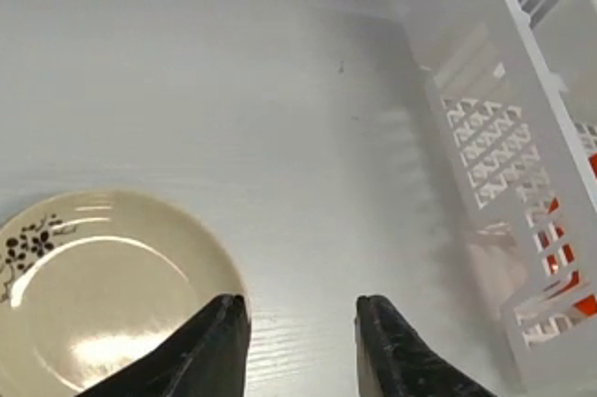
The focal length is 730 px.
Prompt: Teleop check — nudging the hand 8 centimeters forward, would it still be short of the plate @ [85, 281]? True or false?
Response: True.

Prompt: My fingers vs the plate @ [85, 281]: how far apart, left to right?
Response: Left 12.9 centimeters.

